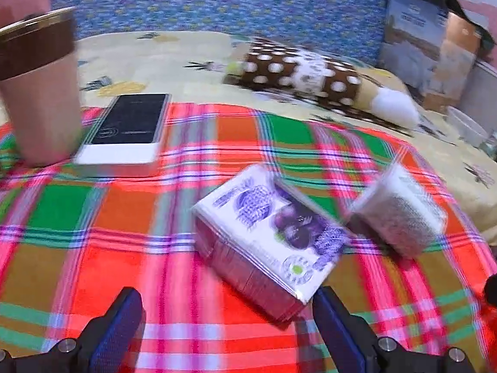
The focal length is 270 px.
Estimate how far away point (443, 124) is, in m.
0.78
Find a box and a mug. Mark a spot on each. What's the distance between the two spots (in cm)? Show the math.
Box: pixel (262, 234), depth ≈ 12.0 cm
Mug: pixel (31, 61), depth ≈ 12.7 cm
Gap across the image ≈ 19.9 cm
Depth gap = 12.7 − 12.0 = 0.7 cm
Distance = √(gap across the image² + depth gap²) = √(19.9² + 0.7²) = 19.9 cm
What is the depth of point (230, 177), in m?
0.20
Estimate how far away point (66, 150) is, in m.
0.20
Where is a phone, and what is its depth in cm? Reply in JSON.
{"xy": [122, 146], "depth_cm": 20.1}
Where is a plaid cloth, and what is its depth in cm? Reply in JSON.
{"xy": [18, 255], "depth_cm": 13.0}
